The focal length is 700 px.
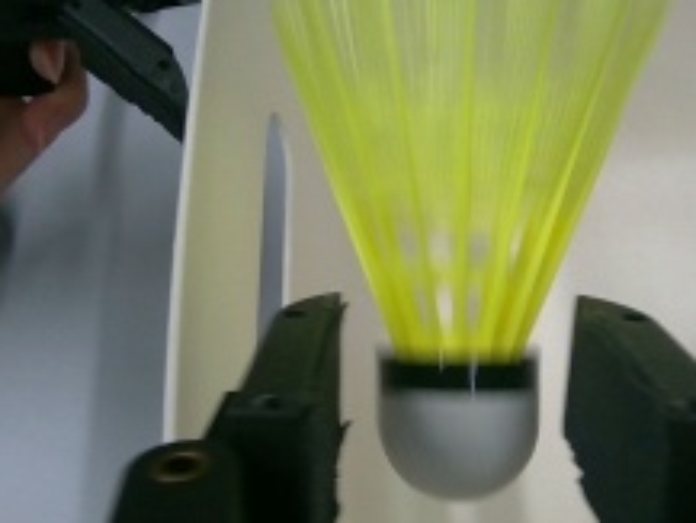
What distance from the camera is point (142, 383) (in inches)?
10.83

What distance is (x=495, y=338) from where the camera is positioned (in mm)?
90

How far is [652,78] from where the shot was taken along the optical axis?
9.87 inches

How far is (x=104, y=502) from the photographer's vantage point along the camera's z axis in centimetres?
25.6

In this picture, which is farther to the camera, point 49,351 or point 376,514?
point 49,351

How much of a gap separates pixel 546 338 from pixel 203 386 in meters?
0.168

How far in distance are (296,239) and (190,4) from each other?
221 millimetres

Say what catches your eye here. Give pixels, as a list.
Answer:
- shuttlecock (463, 235)

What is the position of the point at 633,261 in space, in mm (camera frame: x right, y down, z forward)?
(109, 0, 260)

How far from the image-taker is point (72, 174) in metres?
0.326

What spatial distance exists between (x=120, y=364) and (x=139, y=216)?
67mm

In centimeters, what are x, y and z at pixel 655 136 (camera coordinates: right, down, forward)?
(12.1, -4.9, 27.0)

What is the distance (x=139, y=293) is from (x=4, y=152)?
0.261 feet

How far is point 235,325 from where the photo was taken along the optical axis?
13.8 centimetres

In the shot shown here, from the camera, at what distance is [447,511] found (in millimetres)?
231

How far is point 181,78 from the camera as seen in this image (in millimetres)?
171

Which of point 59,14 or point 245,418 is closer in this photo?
point 245,418

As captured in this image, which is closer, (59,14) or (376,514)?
(59,14)
